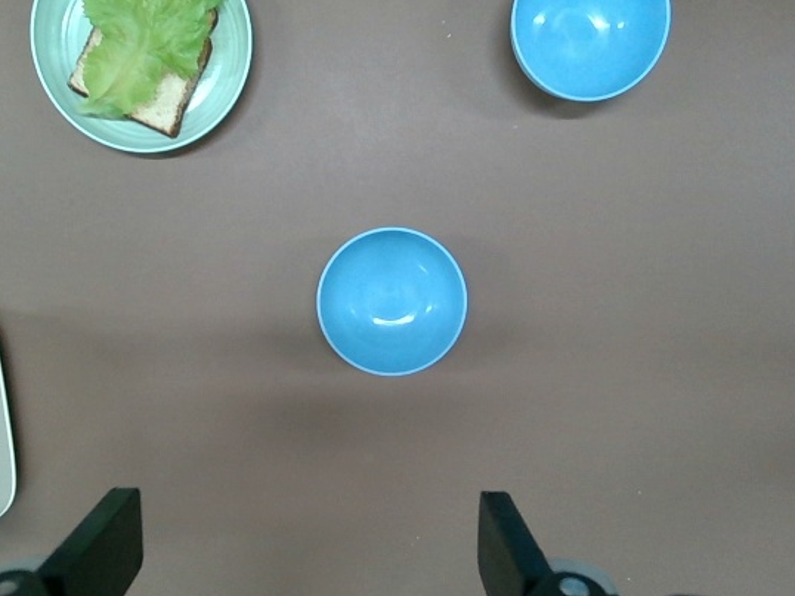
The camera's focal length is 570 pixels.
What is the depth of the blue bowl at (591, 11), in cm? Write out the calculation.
Actual span ≈ 13.0 cm
Edges: (512, 18), (670, 18)
Span in the image = 670 − 512 = 158 px
Depth = focal length × actual span / span in the image = 570 × 13.0 / 158 = 46.9 cm
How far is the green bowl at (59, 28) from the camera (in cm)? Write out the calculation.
Actual span ≈ 19.8 cm
Edges: (31, 39), (251, 39)
Span in the image = 251 − 31 = 220 px
Depth = focal length × actual span / span in the image = 570 × 19.8 / 220 = 51.3 cm
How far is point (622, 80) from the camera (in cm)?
49.9
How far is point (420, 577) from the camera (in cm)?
60.6
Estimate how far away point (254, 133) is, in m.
0.544
